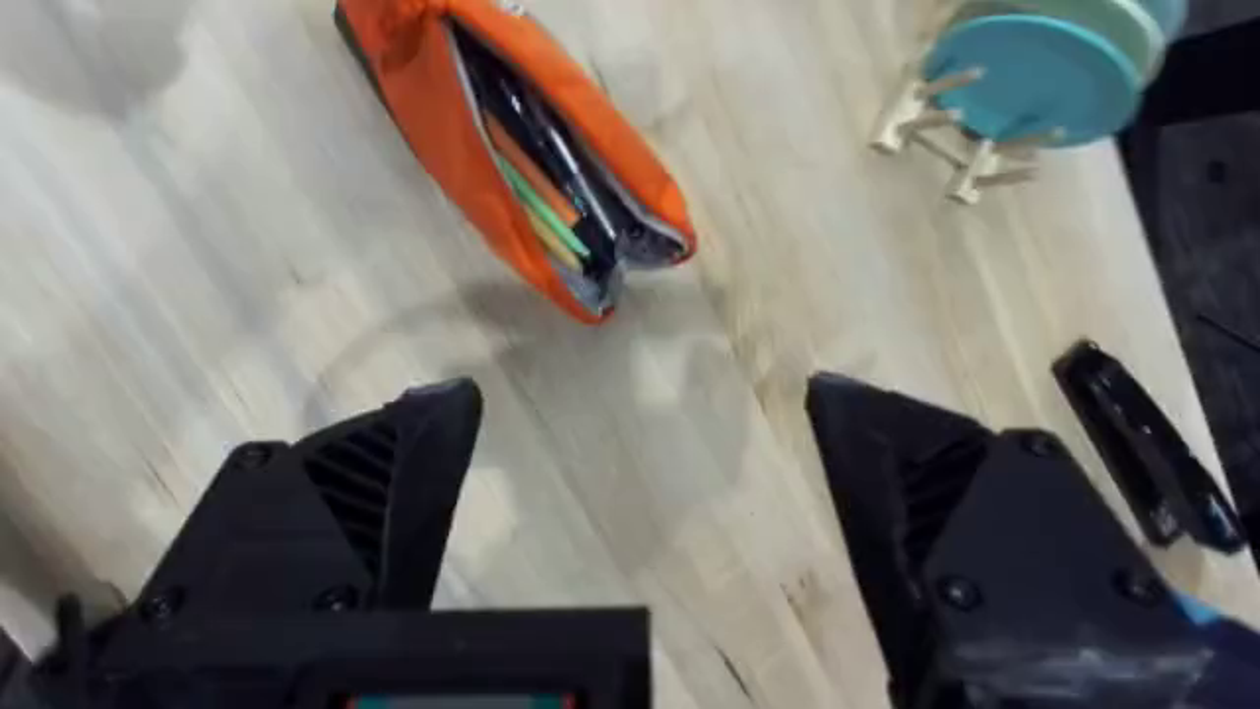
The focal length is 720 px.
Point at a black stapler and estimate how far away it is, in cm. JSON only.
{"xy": [1131, 444], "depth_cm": 52.7}
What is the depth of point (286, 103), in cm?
39.9
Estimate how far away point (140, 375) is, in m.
0.404
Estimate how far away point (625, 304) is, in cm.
45.4
